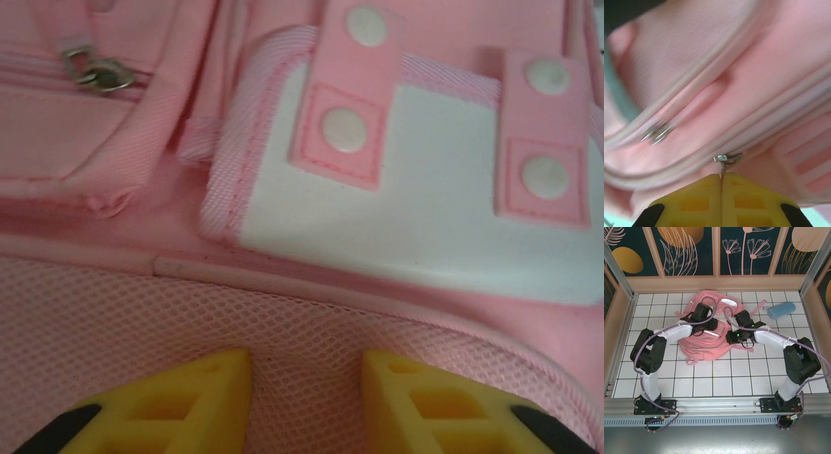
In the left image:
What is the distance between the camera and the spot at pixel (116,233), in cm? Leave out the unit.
9.4
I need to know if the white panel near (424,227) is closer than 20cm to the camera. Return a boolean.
True
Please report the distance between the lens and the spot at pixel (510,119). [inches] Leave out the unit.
4.2
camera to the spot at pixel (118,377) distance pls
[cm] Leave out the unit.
8.7
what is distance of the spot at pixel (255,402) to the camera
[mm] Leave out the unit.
87
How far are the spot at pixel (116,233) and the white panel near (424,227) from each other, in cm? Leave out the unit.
8.0
